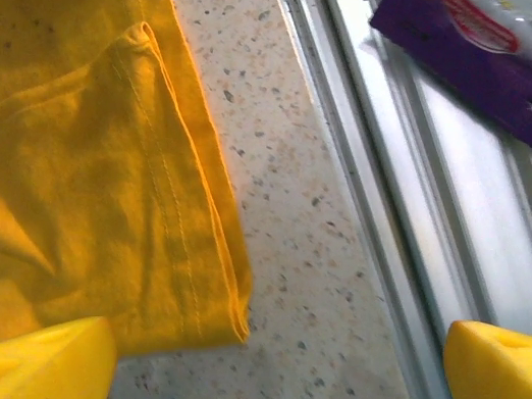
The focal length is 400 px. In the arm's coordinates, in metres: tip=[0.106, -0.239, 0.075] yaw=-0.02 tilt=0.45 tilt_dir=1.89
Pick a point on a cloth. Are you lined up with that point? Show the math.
Cloth: at (91, 201)
Spot straight below the gripper: (305, 275)
Error right in the image ≈ -0.089 m
Error up in the image ≈ 0.029 m
Image right, in the arm's axes = (cos(yaw), sin(yaw)) = (cos(-0.02), sin(-0.02)) = (1.000, -0.020)
Image up, in the arm's axes = (-sin(yaw), cos(yaw)) = (0.020, 1.000)
Move = error right · image right + error up · image up = -0.089 · (1.000, -0.020) + 0.029 · (0.020, 1.000) = (-0.088, 0.031) m
Target = tip + move = (0.106, -0.239) + (-0.088, 0.031) = (0.018, -0.208) m
Length of the move = √((-0.088)² + 0.031²) = 0.093 m
Lined up (within 0.02 m)? 0.093 ≥ 0.02, so no
